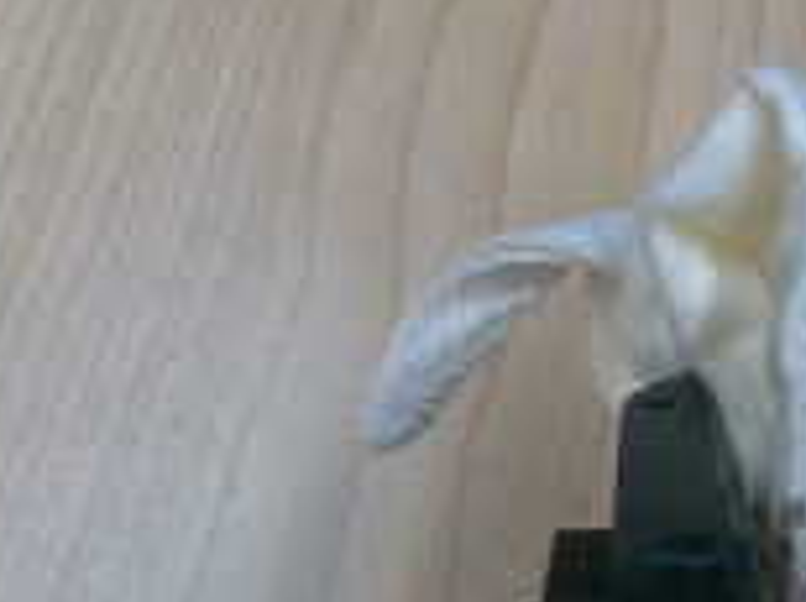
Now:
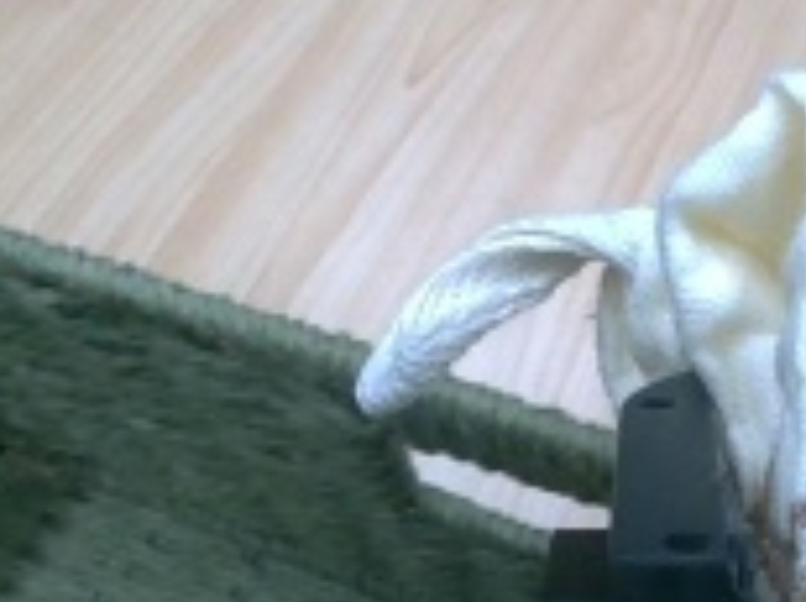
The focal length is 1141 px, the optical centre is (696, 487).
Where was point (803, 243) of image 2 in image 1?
moved
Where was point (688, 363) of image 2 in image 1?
moved
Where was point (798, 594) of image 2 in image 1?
moved
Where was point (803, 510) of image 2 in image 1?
moved
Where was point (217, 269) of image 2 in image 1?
out of view
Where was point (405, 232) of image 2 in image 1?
out of view
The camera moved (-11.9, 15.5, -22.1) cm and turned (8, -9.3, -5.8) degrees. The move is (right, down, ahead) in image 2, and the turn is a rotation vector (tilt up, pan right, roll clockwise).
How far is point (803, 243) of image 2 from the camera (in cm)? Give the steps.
Match in image 1: it moved, so can't triangulate
Depth by eye: about 10.9 cm
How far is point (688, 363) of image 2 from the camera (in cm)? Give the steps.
Match in image 1: it moved, so can't triangulate
Depth by eye: about 11.3 cm
